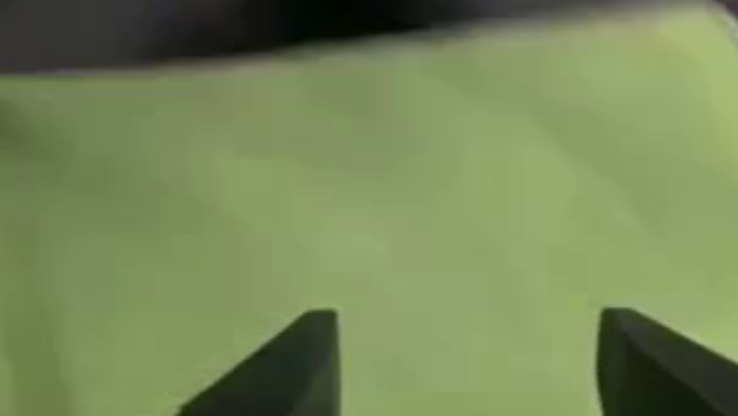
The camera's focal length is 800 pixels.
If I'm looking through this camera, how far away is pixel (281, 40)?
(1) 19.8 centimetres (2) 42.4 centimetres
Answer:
1
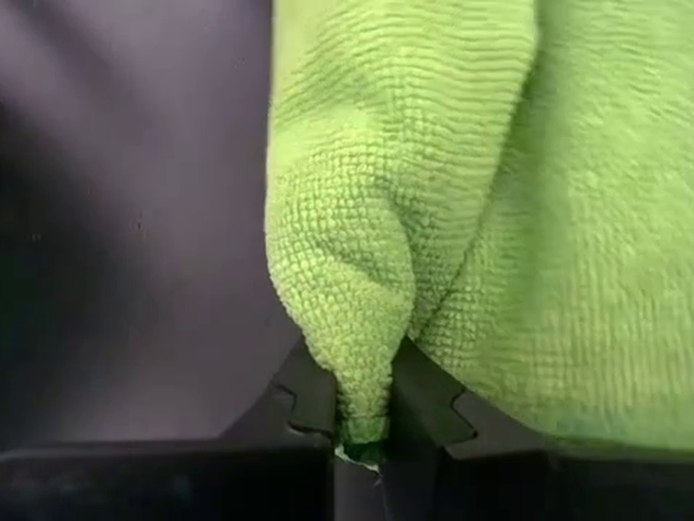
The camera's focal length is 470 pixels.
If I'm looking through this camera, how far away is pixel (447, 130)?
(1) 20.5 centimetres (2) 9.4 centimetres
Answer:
2
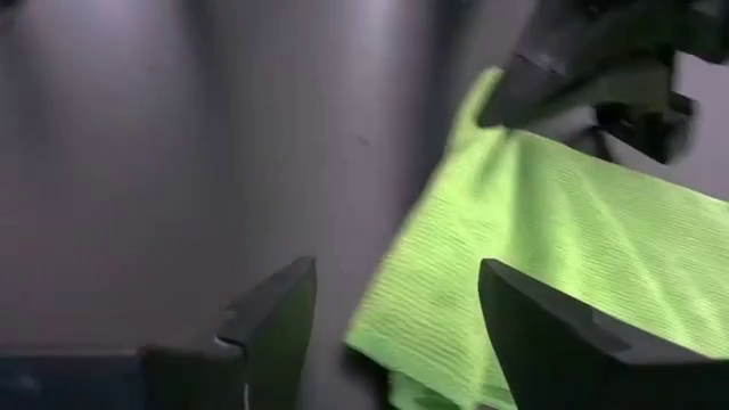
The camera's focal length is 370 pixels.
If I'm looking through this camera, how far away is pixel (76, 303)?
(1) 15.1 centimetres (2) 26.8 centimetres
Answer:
1
